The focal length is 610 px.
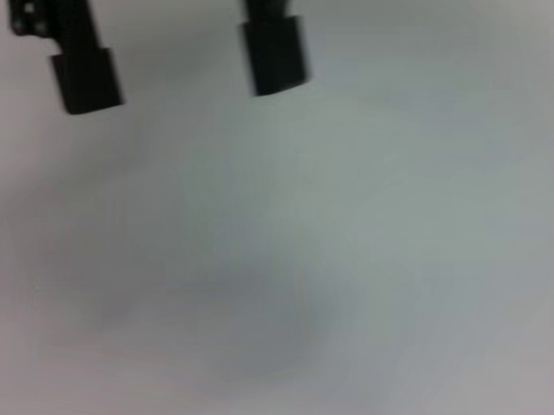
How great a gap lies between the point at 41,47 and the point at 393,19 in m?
0.164

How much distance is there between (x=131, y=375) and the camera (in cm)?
24.8

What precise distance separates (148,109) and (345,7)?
10.1 centimetres

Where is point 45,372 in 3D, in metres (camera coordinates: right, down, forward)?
(-0.094, 0.067, 0.252)

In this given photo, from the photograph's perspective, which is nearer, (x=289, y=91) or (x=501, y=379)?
(x=501, y=379)

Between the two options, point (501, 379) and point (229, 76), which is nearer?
point (501, 379)

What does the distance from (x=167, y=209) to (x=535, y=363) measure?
0.159m

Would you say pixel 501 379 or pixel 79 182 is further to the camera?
pixel 79 182

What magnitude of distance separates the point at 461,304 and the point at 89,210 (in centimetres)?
16.1

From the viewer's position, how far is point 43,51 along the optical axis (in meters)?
0.290

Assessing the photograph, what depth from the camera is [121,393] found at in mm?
246

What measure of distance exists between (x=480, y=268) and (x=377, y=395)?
0.064m

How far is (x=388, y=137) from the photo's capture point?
26.0 cm

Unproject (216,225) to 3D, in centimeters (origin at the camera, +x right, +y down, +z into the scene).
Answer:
(-2.6, 0.8, 25.9)

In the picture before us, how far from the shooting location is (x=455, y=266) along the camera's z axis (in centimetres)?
24.3

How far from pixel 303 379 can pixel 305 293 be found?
1.31 inches

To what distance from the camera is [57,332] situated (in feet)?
0.838

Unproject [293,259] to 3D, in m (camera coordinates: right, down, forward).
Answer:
(0.007, 0.022, 0.251)

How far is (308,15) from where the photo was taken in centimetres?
27.9

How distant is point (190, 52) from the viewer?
28.1 cm

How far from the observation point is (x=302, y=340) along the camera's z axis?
0.243 metres
